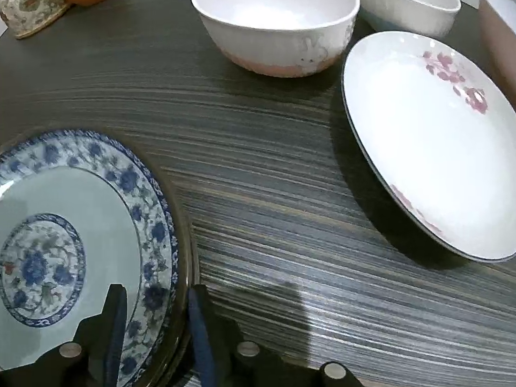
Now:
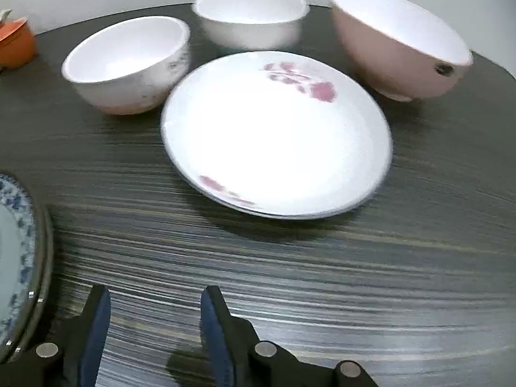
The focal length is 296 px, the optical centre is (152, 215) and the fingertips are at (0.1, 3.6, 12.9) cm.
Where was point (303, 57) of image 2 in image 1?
[459, 54]
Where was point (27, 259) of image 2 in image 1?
[157, 274]
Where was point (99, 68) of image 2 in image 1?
[241, 11]
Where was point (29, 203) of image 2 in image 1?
[155, 187]
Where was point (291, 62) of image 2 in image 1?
[448, 56]
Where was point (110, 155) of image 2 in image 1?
[240, 125]
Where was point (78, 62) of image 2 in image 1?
out of view
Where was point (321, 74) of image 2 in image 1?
[474, 78]
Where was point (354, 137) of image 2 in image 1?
[507, 162]
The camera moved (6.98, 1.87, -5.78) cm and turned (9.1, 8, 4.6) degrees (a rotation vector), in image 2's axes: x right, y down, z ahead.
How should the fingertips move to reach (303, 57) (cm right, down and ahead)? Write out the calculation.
Same point in image 1: (459, 54)
Lens distortion: too large to triangulate
Depth ~ 20.2 cm
Right of the camera ~ 12.9 cm
Down from the camera ~ -13.4 cm
From the fingertips = (right, down, depth) - fingertips = (12.9, -13.4, 20.2) - (0.1, 3.6, 12.9) = (12.8, -17.0, 7.3) cm
Would closing now pinch that exact spot? no
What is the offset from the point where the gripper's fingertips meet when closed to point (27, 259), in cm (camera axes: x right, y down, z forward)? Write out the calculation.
Same point in image 1: (157, 274)
Lens distortion: too large to triangulate
Depth ~ 18.7 cm
Right of the camera ~ -8.5 cm
Down from the camera ~ 3.0 cm
From the fingertips = (right, down, depth) - fingertips = (-8.5, 3.0, 18.7) - (0.1, 3.6, 12.9) = (-8.6, -0.6, 5.8) cm
Would closing now pinch that exact spot? no
